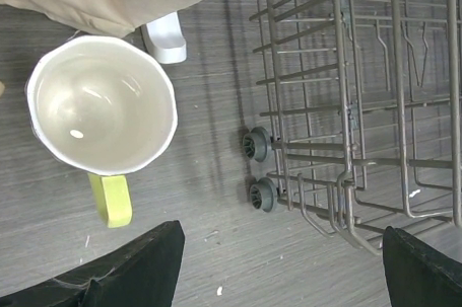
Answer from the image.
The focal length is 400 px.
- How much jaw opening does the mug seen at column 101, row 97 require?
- Close to 8.1 cm.
